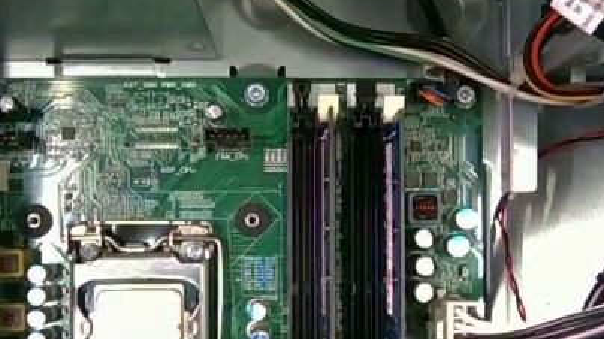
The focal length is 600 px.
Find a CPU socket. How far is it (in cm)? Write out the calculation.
Location: (144, 277)
Endpoints: (74, 326), (213, 326)
Apparent size = 213 - 74 = 139 px
Real size ~ 4.7 cm
Depth = focal length * real size / apparent size = 600 * 4.7 / 139 = 20.3 cm
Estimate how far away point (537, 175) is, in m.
0.212
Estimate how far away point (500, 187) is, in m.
0.216
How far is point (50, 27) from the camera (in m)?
0.181
